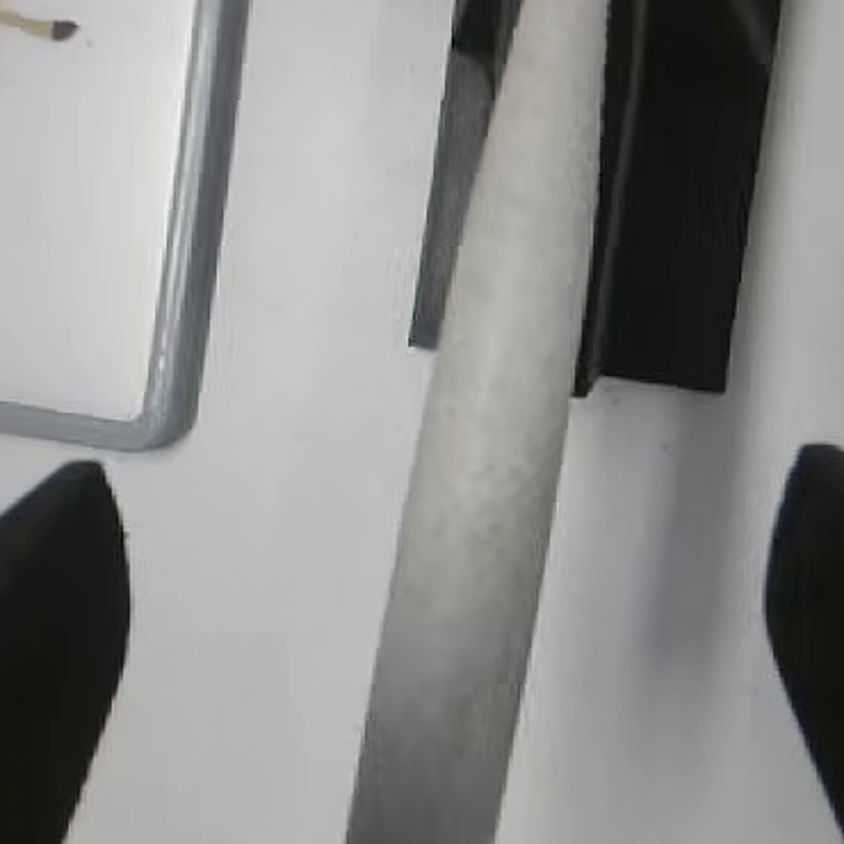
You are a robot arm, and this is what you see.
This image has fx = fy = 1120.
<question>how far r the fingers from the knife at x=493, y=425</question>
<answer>roughly 1.8 centimeters</answer>
